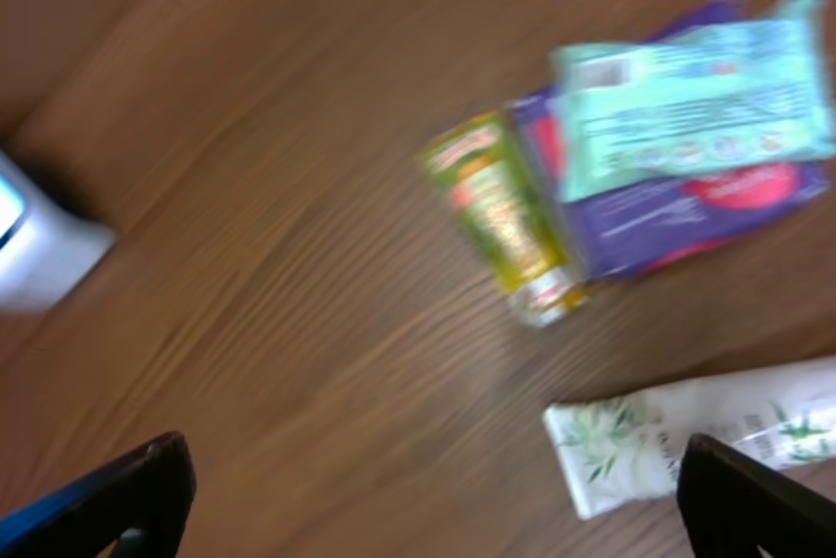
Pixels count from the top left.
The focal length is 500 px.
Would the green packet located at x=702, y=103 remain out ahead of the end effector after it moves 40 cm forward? No.
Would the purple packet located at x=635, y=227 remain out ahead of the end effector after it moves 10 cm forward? Yes.
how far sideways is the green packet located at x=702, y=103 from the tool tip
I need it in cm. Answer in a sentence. The lateral shift required before the jaws line up with the green packet located at x=702, y=103 is 14 cm right.
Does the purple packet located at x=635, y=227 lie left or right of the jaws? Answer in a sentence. Relative to the end effector, the purple packet located at x=635, y=227 falls on the right.
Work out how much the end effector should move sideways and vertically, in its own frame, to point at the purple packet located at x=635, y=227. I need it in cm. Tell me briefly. Shift 11 cm right and 2 cm down.
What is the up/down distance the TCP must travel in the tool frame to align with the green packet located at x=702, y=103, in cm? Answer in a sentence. In the gripper's frame, the green packet located at x=702, y=103 sits relative to its pointing line, up or down, at 5 cm up.
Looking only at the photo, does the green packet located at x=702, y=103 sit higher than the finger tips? Yes.
